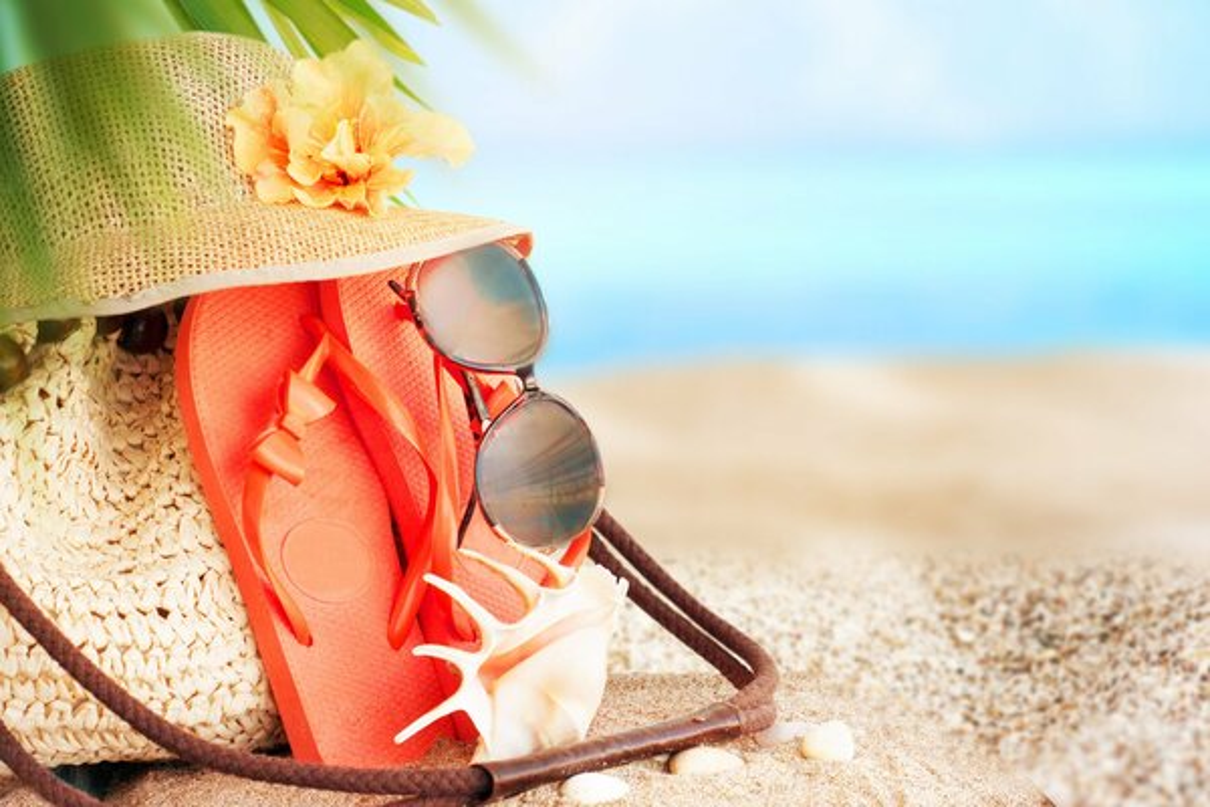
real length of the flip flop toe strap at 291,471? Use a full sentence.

The longest side of the flip flop toe strap at 291,471 is approximately 14.7 centimetres.

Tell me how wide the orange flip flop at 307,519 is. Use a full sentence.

The true width of the orange flip flop at 307,519 is 9.6 centimetres.

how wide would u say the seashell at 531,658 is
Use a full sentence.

A grasp on the seashell at 531,658 requires a jaw opening of about 9.5 centimetres.

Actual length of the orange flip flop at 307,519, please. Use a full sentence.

The estimated length of the orange flip flop at 307,519 is 22.0 centimetres.

